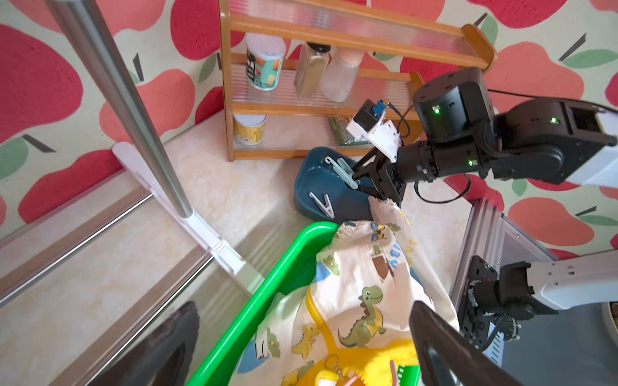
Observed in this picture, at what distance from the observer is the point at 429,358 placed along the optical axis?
8.2cm

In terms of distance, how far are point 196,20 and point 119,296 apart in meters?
0.46

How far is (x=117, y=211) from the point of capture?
39.5 cm

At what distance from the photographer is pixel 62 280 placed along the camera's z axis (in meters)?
0.34

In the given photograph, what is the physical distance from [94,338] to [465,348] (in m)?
0.47

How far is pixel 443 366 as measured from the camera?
0.08 m

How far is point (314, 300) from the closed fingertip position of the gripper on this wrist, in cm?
25.6

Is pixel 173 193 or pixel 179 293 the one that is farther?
pixel 179 293

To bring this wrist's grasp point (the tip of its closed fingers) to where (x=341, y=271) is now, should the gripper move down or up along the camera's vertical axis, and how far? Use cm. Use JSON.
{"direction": "down", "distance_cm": 6.8}

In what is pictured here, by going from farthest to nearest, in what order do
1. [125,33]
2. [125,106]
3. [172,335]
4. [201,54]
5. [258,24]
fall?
[201,54], [125,33], [258,24], [125,106], [172,335]

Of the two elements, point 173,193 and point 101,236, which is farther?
point 101,236

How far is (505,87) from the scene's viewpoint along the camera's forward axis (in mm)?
508

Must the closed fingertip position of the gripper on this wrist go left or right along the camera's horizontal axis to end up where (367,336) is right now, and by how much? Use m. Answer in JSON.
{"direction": "right", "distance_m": 0.084}

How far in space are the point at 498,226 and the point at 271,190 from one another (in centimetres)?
68.8

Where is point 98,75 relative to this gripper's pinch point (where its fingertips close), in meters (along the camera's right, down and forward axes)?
(-0.141, -0.123, 0.052)

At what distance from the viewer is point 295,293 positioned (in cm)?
36.0

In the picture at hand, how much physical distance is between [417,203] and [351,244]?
1.107ft

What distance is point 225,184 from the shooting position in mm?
475

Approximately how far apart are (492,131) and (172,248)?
1.645 feet

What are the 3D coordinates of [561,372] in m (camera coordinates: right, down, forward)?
(0.596, 0.398, 0.502)

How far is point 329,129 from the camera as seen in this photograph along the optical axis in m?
0.63

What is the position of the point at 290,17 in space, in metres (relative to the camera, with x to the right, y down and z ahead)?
(-0.020, -0.224, 0.302)

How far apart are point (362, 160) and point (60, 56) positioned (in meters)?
0.45

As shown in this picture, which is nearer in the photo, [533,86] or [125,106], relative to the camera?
[125,106]

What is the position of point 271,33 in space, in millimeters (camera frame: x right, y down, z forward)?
(-42, -187, 278)

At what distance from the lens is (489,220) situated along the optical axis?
0.66 meters

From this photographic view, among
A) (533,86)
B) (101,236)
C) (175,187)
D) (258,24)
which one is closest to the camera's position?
(258,24)
